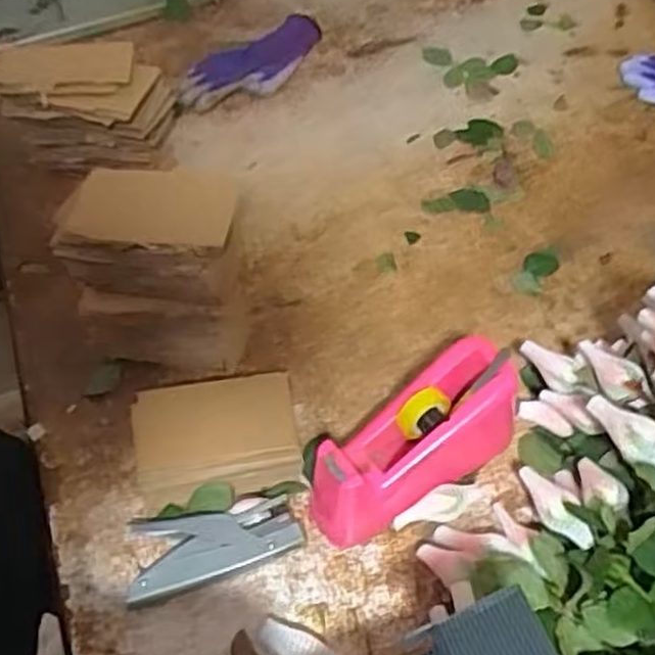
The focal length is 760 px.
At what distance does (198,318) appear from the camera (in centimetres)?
71.5

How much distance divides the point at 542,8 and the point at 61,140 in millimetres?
671

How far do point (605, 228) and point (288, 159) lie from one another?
38.7 centimetres

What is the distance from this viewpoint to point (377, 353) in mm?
778

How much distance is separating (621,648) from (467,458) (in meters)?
0.195

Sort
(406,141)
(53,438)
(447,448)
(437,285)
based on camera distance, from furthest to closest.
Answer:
(406,141) → (437,285) → (53,438) → (447,448)

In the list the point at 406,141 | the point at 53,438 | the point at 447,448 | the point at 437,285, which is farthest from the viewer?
the point at 406,141

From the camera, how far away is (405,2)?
1.091 metres

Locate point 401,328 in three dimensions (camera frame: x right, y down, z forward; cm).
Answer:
(7.7, 0.1, 79.1)

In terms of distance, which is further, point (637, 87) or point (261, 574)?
point (637, 87)

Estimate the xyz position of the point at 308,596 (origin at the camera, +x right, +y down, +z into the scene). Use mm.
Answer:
(-16, 230, 648)

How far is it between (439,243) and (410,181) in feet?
0.321

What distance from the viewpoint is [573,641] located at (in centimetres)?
56.5

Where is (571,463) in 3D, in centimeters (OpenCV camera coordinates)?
(22.5, 12.5, 68.7)

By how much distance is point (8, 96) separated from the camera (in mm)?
840

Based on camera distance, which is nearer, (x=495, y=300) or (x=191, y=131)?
(x=495, y=300)

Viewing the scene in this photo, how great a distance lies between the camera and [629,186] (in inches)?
34.89

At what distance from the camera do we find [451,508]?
65.9 centimetres

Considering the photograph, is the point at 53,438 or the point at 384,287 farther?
the point at 384,287

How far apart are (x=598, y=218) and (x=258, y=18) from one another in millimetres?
543

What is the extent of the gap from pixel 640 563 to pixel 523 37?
742 millimetres

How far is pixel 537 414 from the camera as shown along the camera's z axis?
70.2cm

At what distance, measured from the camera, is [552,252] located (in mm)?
837
